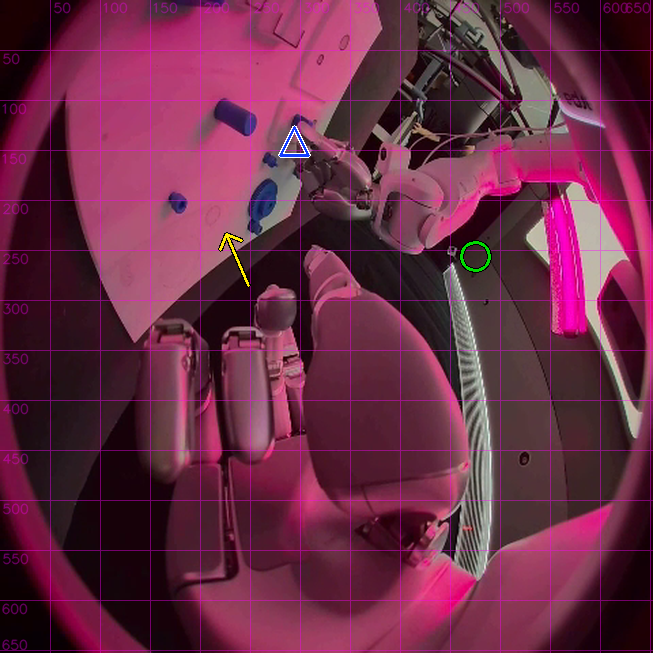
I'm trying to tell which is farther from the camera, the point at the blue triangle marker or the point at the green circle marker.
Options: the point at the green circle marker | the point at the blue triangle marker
the point at the green circle marker
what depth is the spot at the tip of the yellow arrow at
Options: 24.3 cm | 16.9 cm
24.3 cm
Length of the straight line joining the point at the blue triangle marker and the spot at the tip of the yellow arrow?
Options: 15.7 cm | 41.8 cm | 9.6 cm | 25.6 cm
15.7 cm
